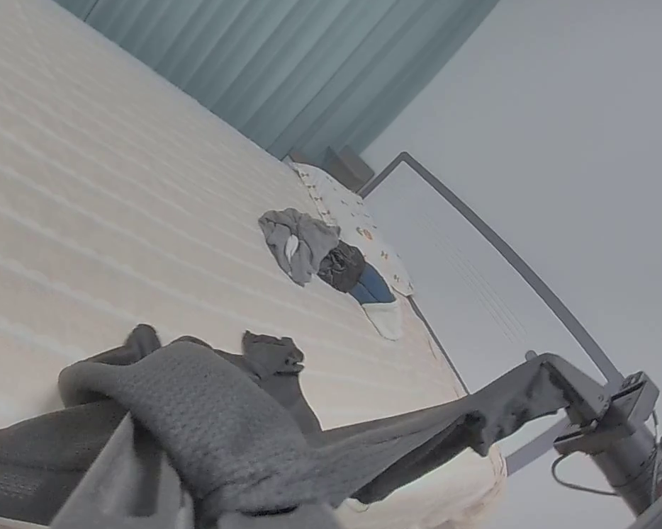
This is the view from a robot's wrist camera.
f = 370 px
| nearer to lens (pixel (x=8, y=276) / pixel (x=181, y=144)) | pixel (x=8, y=276) |
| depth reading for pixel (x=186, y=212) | 26.5 inches |
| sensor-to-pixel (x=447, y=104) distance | 76.1 inches |
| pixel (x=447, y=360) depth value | 56.0 inches |
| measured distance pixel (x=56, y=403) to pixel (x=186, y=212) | 18.7 inches |
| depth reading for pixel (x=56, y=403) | 10.4 inches |
